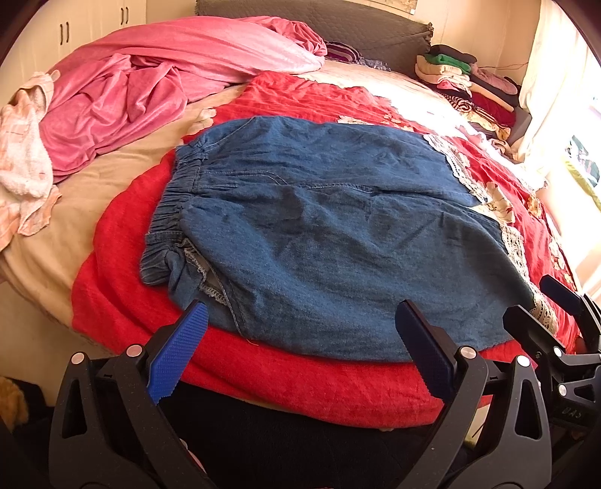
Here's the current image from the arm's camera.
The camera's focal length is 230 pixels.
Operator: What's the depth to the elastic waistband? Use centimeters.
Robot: Depth: 19.0 centimeters.
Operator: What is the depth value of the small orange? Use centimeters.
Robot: I don't see any small orange in this image.
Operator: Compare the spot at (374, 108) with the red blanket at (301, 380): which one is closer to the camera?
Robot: The red blanket at (301, 380) is in front.
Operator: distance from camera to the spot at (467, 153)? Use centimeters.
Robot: Roughly 45.0 centimeters.
